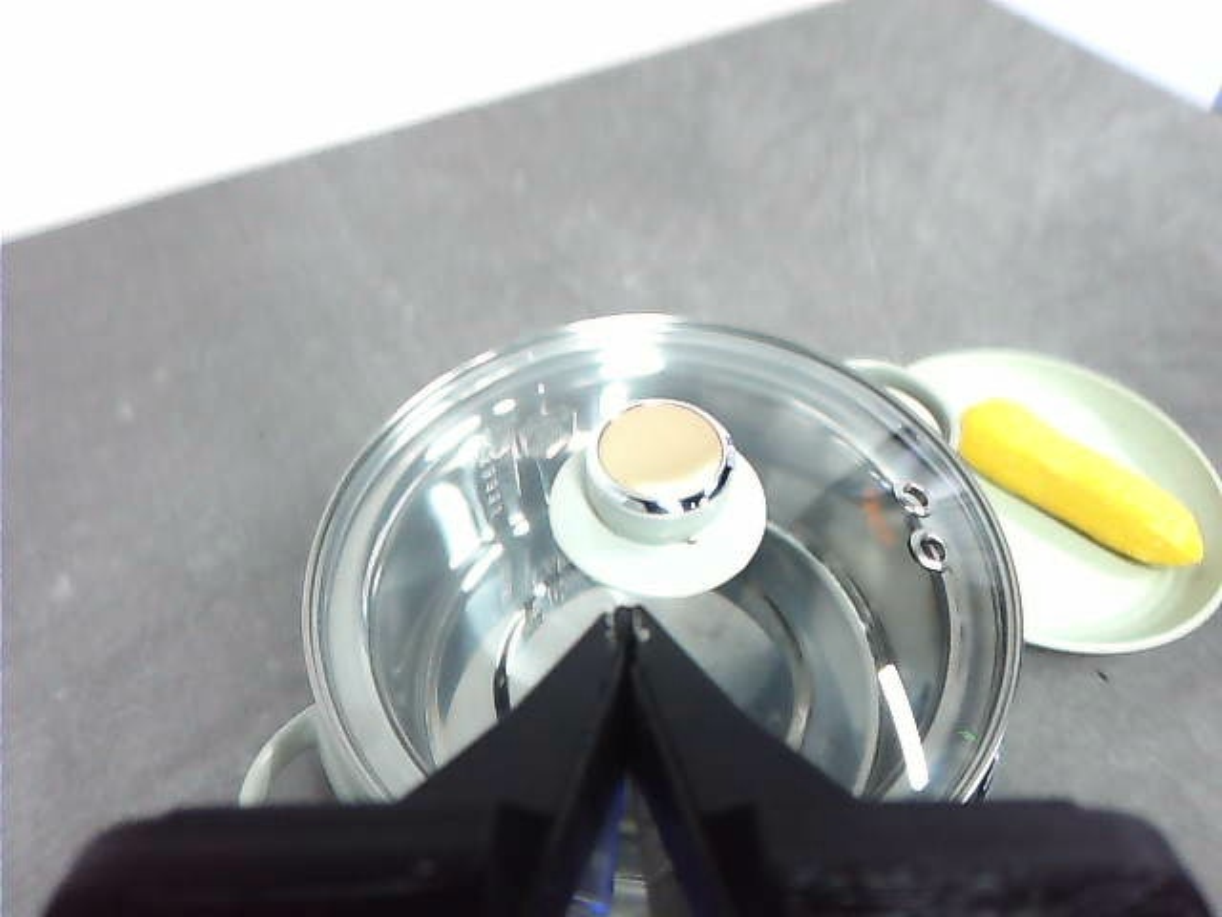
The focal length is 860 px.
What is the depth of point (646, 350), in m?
0.385
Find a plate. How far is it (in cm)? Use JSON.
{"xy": [1093, 600], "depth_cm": 44.7}
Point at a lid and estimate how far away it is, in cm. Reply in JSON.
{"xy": [833, 581], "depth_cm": 38.7}
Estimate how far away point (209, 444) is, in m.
0.523
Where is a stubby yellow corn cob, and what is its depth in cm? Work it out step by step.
Location: (1114, 505)
Edge pixels: (1063, 520), (1100, 456)
Apparent span = √((1100 - 1063)² + (520 - 456)²) = 74 px
Physical span ≈ 3.9 cm
Depth = focal length × physical span / apparent span = 860 × 3.9 / 74 = 45.3 cm
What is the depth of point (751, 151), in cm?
73.1
